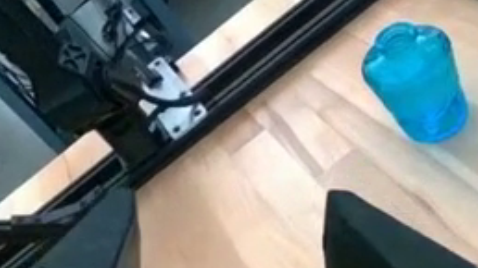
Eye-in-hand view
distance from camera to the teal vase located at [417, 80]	46 centimeters
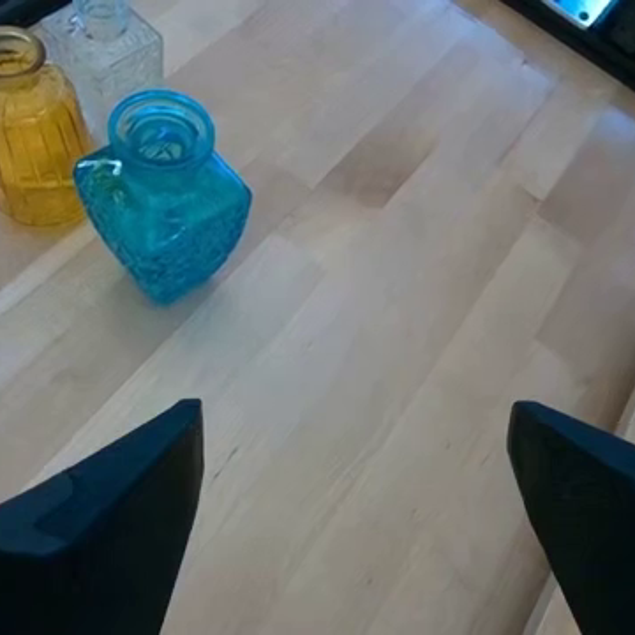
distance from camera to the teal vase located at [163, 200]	27 centimeters
